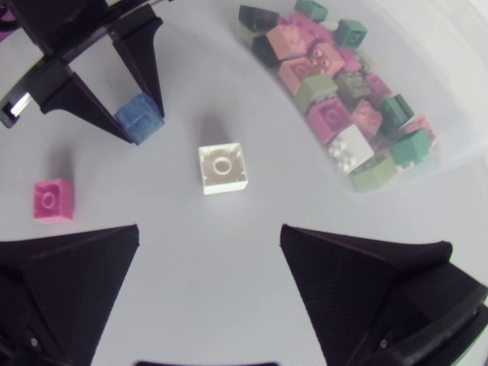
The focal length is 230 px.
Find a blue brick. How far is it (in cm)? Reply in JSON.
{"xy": [138, 120], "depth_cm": 17.1}
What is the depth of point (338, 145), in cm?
17.5
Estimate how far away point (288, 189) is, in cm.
18.4
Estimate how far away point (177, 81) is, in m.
0.219
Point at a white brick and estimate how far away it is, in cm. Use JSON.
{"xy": [224, 167], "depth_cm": 16.7}
